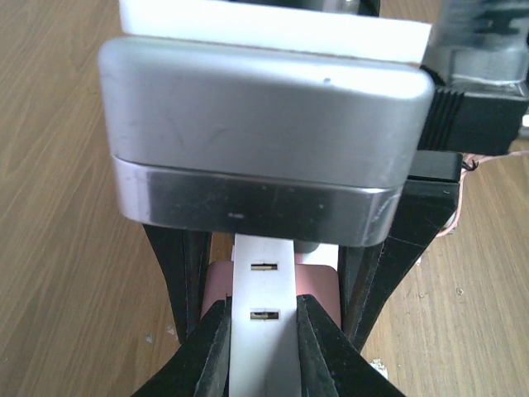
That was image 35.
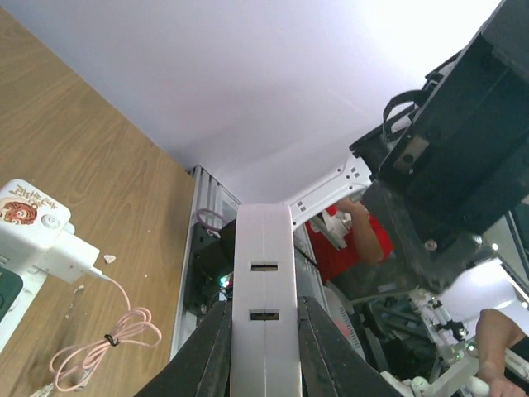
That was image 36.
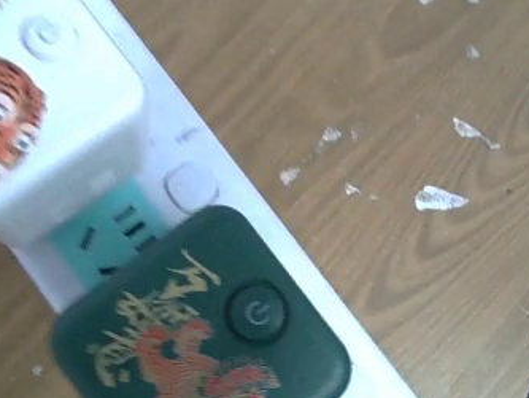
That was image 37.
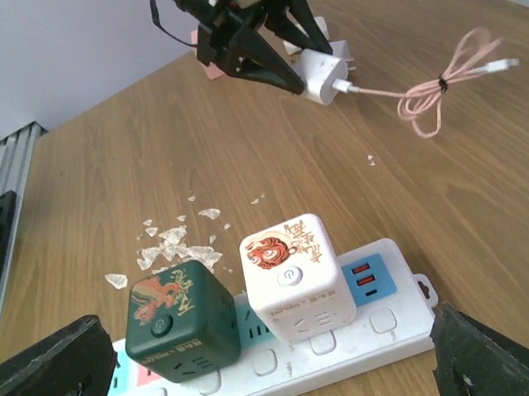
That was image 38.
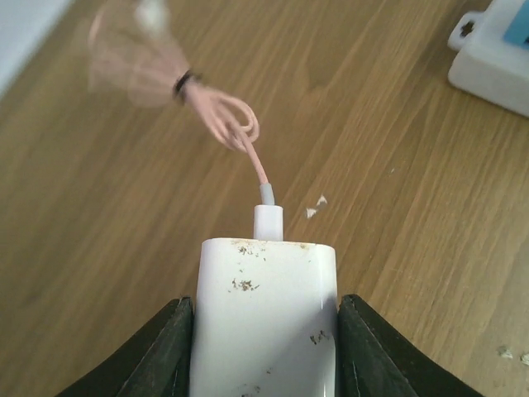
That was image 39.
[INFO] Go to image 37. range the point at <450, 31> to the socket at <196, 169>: 14 centimeters
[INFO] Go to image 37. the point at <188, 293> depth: 15 centimeters
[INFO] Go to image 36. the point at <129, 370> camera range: 36 centimeters
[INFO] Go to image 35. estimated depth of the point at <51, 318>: 22 centimeters
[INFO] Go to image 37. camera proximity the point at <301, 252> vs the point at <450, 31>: the point at <301, 252>
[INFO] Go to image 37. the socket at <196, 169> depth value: 21 centimeters
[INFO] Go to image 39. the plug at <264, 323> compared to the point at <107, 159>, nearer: the plug at <264, 323>
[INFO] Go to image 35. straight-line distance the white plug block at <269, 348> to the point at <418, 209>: 6 centimeters
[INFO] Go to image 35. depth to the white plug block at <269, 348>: 8 centimeters
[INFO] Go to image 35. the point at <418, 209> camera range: 10 centimeters
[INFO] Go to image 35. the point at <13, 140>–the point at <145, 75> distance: 32 centimeters
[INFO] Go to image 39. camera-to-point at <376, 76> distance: 21 centimeters
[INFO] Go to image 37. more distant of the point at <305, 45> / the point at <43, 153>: the point at <305, 45>
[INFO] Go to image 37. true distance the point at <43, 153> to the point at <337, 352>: 8 centimeters
